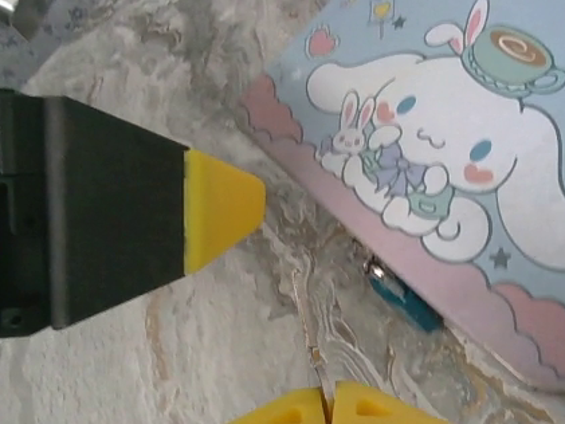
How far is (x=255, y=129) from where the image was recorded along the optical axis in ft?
0.72

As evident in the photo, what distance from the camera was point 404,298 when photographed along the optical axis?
7.99 inches

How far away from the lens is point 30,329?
13.9 cm

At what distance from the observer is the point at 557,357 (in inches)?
4.94

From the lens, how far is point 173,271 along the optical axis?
0.14 metres

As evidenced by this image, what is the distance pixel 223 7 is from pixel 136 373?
0.28 metres

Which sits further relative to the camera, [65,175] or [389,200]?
[389,200]

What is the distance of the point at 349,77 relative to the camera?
0.20 m

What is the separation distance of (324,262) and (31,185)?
15.6 centimetres

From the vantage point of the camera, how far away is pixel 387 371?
0.728 feet

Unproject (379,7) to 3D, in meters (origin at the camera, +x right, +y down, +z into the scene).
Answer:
(0.040, -0.084, 0.211)

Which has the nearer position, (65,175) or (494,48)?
(65,175)

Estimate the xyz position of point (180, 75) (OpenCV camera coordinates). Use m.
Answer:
(-0.075, -0.101, 0.397)

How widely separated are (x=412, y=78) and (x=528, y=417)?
13.3 centimetres

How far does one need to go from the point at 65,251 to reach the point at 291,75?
12.4cm

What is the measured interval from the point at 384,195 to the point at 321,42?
84 millimetres

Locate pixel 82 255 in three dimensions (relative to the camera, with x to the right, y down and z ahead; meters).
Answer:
(-0.050, 0.011, 0.135)

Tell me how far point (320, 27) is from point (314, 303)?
0.13m

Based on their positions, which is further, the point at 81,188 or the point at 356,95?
the point at 356,95

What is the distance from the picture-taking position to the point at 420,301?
20.4cm

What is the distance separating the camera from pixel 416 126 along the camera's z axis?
6.95 inches

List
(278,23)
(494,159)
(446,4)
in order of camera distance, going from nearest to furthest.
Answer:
(494,159) → (446,4) → (278,23)

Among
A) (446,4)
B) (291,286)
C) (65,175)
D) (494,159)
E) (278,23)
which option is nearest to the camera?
(65,175)
